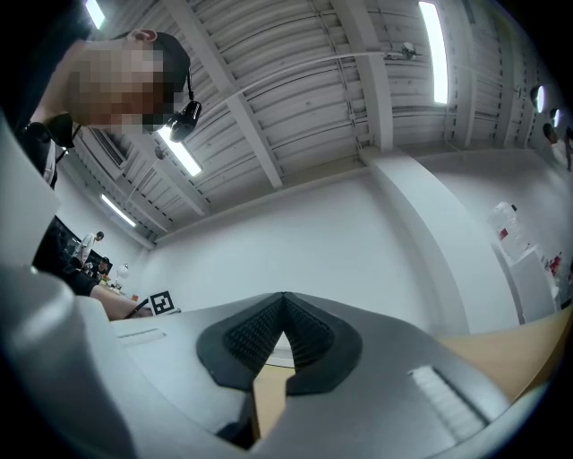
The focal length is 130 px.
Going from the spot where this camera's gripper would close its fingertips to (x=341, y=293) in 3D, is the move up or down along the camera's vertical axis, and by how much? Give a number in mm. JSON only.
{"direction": "down", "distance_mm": 463}

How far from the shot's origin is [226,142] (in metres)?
1.64

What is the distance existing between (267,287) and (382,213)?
4.476 feet

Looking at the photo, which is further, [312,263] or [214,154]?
[214,154]

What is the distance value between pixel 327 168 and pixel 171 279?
10.727 feet

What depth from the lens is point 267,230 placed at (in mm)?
1680

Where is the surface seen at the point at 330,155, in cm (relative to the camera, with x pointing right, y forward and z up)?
(63.8, 180.0, 106.4)

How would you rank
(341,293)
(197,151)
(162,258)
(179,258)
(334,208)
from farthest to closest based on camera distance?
(162,258) → (179,258) → (197,151) → (334,208) → (341,293)

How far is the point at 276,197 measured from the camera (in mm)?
1982

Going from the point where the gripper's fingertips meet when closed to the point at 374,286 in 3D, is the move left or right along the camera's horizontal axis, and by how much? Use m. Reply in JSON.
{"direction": "right", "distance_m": 0.674}

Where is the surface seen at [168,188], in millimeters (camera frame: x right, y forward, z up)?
(-2430, 2191, 804)

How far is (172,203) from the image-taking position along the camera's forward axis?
2501mm

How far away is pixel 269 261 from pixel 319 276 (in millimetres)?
550

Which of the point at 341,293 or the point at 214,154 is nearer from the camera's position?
the point at 341,293

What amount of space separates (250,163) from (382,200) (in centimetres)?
185.1

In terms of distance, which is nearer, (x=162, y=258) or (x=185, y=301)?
(x=185, y=301)

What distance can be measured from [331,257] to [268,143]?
5.342 feet

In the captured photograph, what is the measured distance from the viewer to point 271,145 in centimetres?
172.5

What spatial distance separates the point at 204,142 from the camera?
5.306 feet

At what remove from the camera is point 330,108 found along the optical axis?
130.9 cm

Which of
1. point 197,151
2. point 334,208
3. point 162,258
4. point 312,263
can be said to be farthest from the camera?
point 162,258

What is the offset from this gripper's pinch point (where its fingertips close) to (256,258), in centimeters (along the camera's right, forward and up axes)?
(-34.6, 139.6, -29.8)

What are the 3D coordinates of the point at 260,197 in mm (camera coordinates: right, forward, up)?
(-412, 1991, 457)

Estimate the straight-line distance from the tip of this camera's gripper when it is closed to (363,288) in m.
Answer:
1.08

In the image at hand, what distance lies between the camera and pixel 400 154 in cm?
126.8

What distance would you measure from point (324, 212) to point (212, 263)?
164.6 cm

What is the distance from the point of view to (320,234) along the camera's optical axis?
1.35 metres
